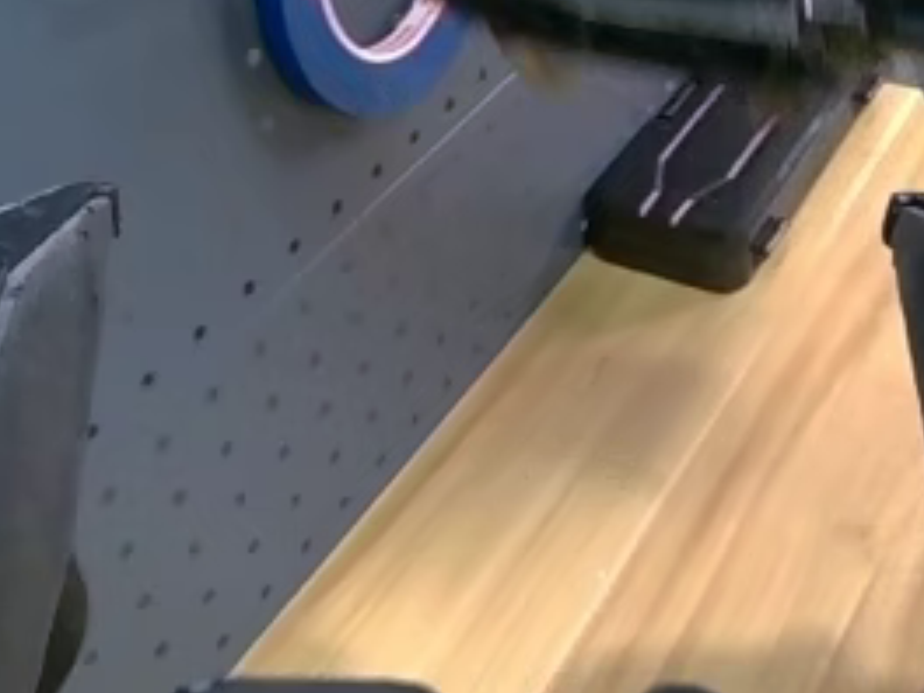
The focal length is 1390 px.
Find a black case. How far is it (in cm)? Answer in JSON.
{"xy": [698, 197], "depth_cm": 62.1}
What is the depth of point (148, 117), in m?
0.389
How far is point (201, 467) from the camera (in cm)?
43.8
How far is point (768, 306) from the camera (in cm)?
60.2
